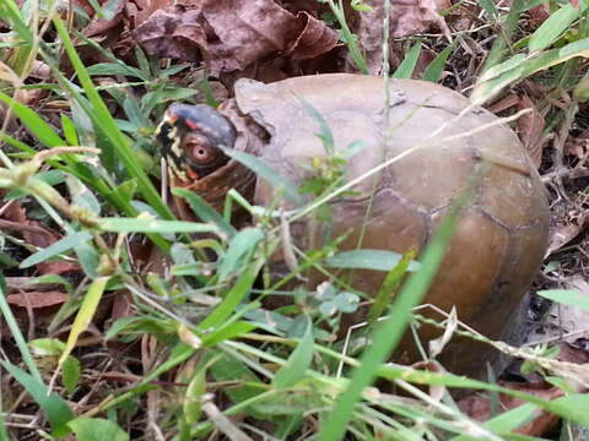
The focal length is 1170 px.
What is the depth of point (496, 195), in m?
0.425
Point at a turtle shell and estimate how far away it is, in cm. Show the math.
Pixel: (416, 186)
Edges: (239, 81), (531, 277)
Apparent size = √((531 - 239)² + (277 - 81)²) = 352 px
Real size ≈ 12.8 cm
Distance = focal length × real size / apparent size = 1170 × 12.8 / 352 = 42.5 cm
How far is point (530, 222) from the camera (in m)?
0.435
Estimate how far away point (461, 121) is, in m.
0.436
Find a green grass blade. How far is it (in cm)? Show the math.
Pixel: (113, 129)
Edges: (54, 21), (165, 217)
Apparent size = √((165 - 54)² + (217 - 21)²) = 225 px
Real size ≈ 7.7 cm
Distance = focal length × real size / apparent size = 1170 × 7.7 / 225 = 40.0 cm
